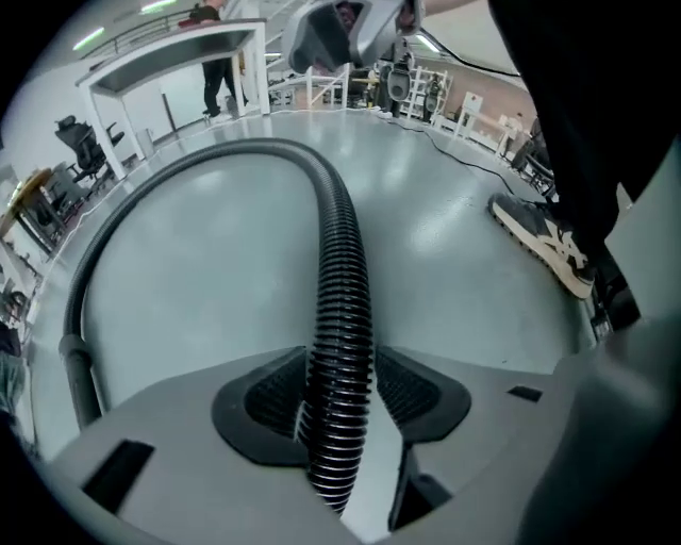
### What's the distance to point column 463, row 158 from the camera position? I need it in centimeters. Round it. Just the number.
49

